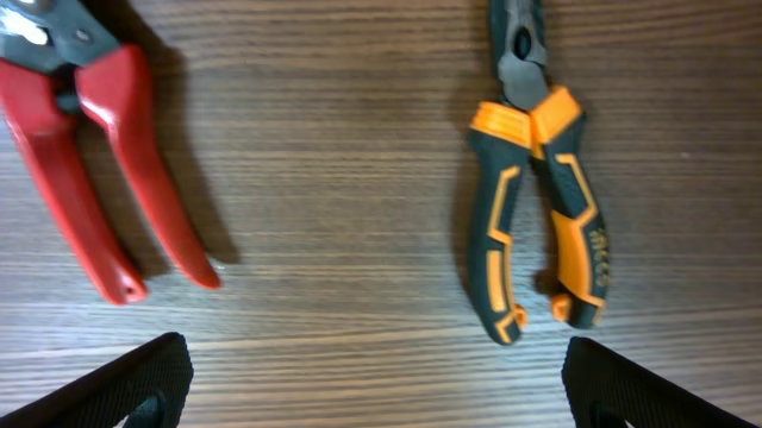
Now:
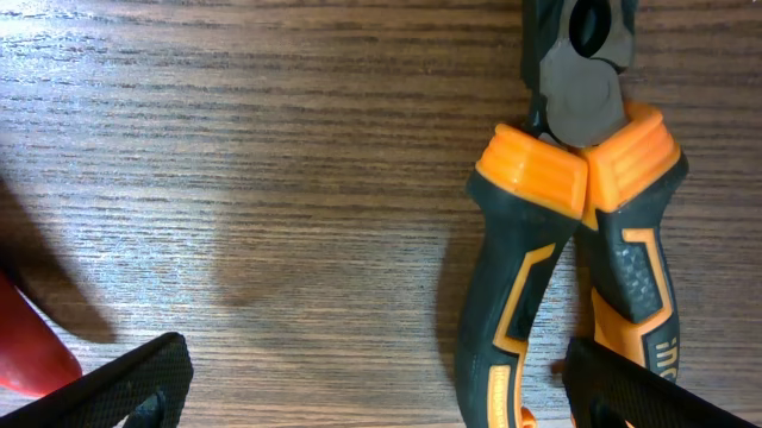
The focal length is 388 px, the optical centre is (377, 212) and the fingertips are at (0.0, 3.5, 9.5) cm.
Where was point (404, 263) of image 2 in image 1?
[431, 198]
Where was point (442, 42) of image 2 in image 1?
[447, 59]
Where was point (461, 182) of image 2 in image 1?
[463, 141]
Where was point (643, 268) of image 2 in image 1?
[572, 179]
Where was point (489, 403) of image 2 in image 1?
[489, 280]
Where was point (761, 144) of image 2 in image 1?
[641, 111]
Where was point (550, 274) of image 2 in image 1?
[518, 187]
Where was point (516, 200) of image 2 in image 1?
[492, 138]
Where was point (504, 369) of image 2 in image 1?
[496, 253]
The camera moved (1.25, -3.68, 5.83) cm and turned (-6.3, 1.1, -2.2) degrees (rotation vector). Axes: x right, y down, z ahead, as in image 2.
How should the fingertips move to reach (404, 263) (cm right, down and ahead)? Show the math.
Match in image 1: (431, 198)
Lens distortion: small
With the camera's turn undone = (431, 198) rotated by (6.3, -1.1, 2.2) degrees = (425, 157)
Shift in y = 157 - 263 = -106 px
Pixels from centre = 157 - 212 = -55 px
Depth = (focal length * move down - pixels from centre * move ahead) / shift = (388 * (-3.68) - (-55) * 5.83) / (-106) = (-1427.84 - (-320.65)) / (-106) = -1107.19 / (-106) = 10.4 cm
Right of the camera = (x - centre x) * depth / focal length = (404 - 377) * 10.4 / 388 = 0.7 cm
Down from the camera = (y - centre y) * depth / focal length = (263 - 212) * 10.4 / 388 = 1.4 cm
Offset = (right, down, depth) - fingertips = (0.7, 1.4, 10.4) - (0.0, 3.5, 9.5) = (0.7, -2.1, 0.9) cm
Between the fingers? no
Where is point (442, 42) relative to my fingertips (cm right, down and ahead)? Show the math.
Match in image 1: (447, 59)
Lens distortion: small
With the camera's turn undone = (447, 59) rotated by (6.3, -1.1, 2.2) degrees = (450, 11)
Shift in y = 11 - 42 = -31 px
Pixels from centre = 11 - 212 = -201 px
Depth = (focal length * move down - pixels from centre * move ahead) / shift = (388 * (-3.68) - (-201) * 5.83) / (-31) = (-1427.84 - (-1171.83)) / (-31) = -256.01 / (-31) = 8.3 cm
Right of the camera = (x - centre x) * depth / focal length = (442 - 377) * 8.3 / 388 = 1.4 cm
Down from the camera = (y - centre y) * depth / focal length = (42 - 212) * 8.3 / 388 = -3.6 cm
Offset = (right, down, depth) - fingertips = (1.4, -3.6, 8.3) - (0.0, 3.5, 9.5) = (1.4, -7.1, -1.2) cm
Between the fingers? no
